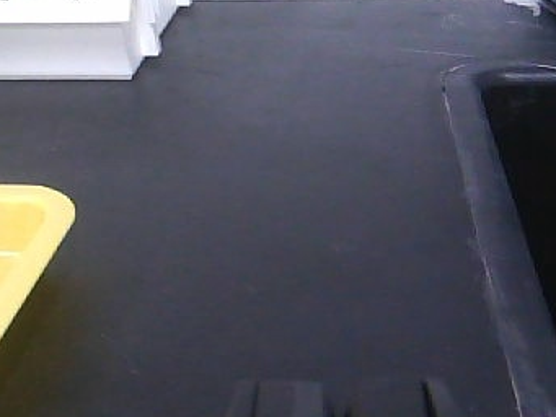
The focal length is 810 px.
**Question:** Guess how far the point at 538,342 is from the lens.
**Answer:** 35.5 cm or so.

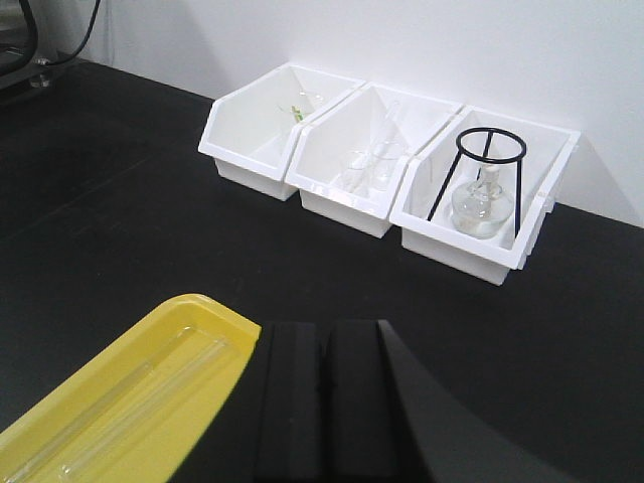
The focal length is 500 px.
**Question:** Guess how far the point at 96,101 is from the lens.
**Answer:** 102.1 cm or so.

